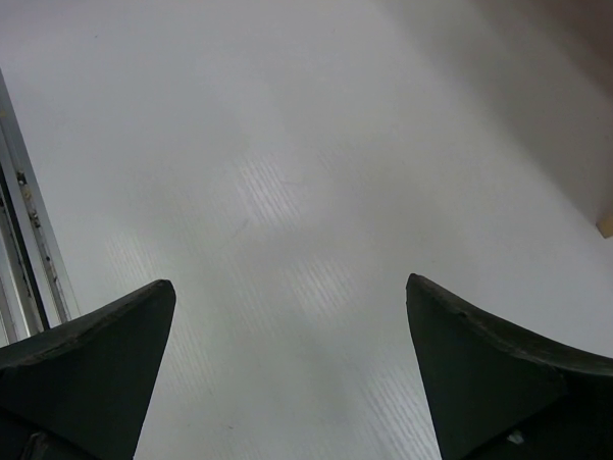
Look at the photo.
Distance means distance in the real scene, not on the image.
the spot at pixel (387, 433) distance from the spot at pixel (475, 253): 16 cm
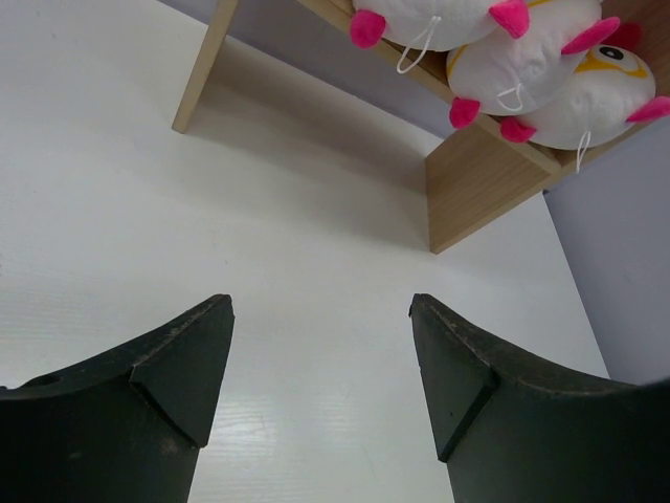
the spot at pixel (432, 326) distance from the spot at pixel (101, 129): 42 cm
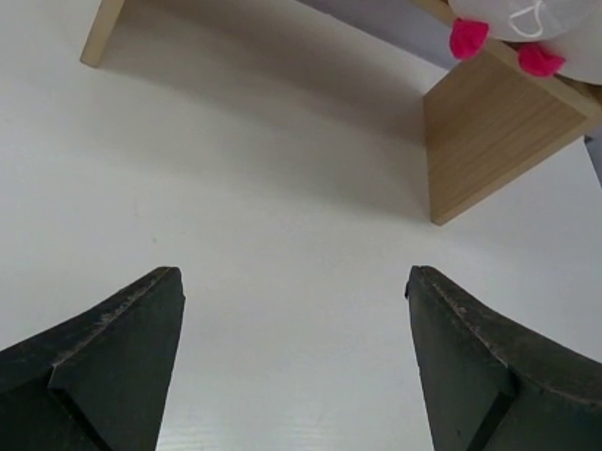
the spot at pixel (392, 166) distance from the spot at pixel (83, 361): 56 cm
